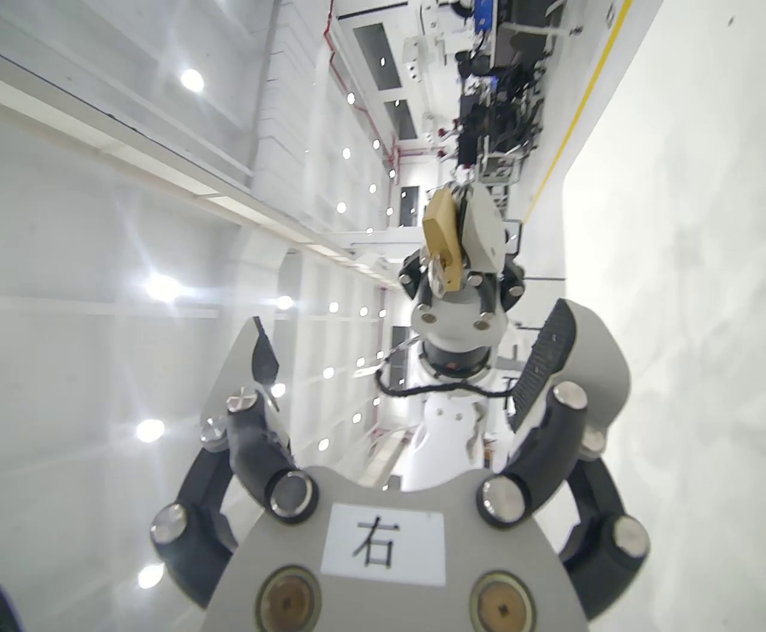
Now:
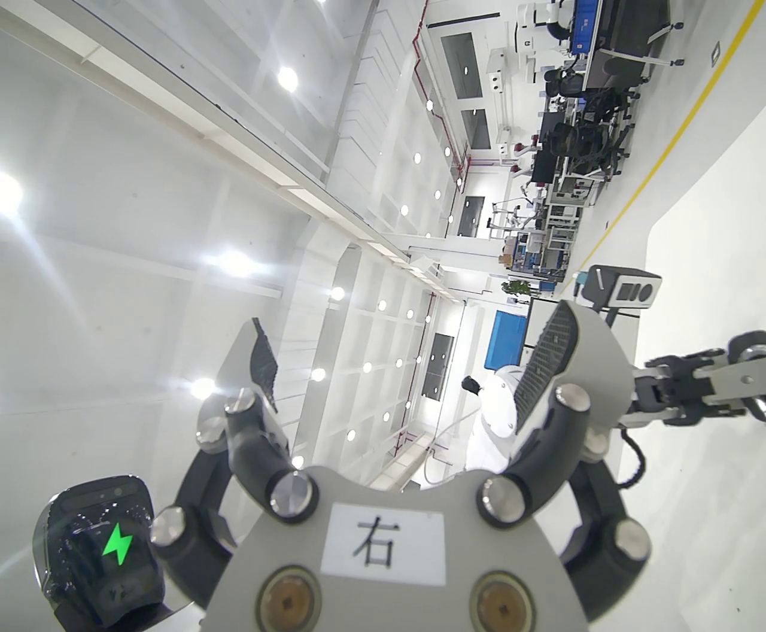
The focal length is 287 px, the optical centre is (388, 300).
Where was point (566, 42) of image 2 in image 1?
[470, 21]
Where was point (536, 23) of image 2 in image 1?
[439, 3]
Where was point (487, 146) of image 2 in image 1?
[414, 136]
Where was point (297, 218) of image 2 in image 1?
[225, 229]
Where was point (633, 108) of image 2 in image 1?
[541, 83]
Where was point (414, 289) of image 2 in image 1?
[364, 286]
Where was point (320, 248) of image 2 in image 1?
[256, 258]
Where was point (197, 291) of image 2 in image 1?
[120, 324]
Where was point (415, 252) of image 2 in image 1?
[358, 248]
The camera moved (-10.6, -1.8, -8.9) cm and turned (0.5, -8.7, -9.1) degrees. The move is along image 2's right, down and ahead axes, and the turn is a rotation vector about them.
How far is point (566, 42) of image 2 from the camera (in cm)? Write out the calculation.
In image 1: (470, 21)
Lens distortion: too large to triangulate
Depth ≈ 301.9 cm
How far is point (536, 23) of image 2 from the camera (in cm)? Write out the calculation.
In image 1: (439, 3)
Lens distortion: too large to triangulate
Depth ≈ 297.1 cm
